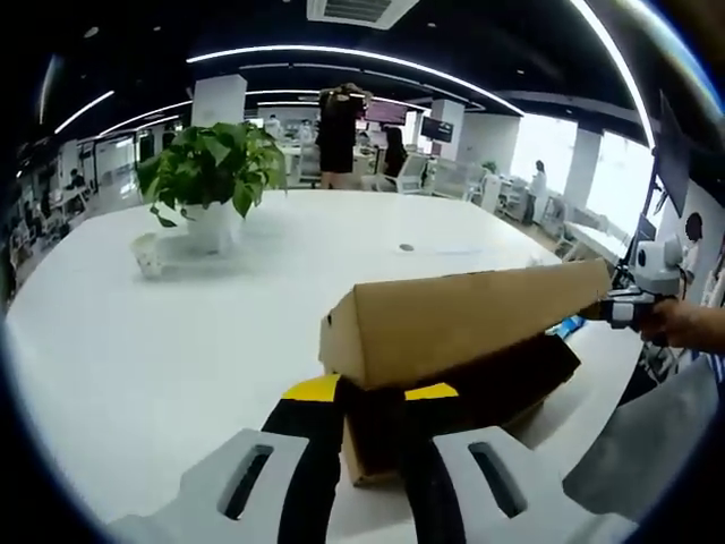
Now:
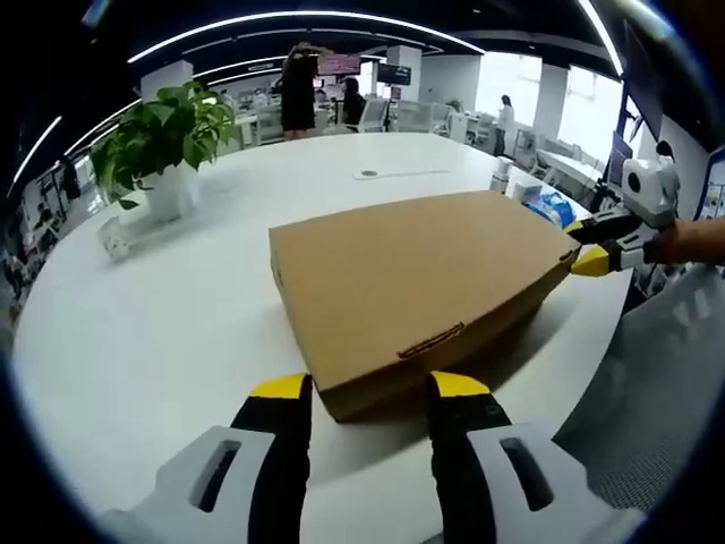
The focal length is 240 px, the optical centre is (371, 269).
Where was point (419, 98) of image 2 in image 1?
[458, 155]
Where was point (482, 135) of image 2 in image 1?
[513, 200]
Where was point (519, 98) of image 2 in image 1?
[552, 164]
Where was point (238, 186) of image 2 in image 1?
[279, 234]
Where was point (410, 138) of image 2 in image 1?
[447, 208]
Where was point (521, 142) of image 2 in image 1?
[550, 209]
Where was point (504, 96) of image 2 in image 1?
[538, 162]
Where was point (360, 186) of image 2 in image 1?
[397, 260]
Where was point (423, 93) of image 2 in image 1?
[461, 151]
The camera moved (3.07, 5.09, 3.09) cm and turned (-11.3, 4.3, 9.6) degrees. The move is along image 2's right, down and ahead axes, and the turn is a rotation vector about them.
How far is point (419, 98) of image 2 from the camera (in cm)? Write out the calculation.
Same point in image 1: (458, 155)
Lens distortion: too large to triangulate
Depth ~ 528.6 cm
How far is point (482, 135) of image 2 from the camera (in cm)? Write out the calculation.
Same point in image 1: (513, 200)
Lens distortion: too large to triangulate
Depth ~ 392.2 cm
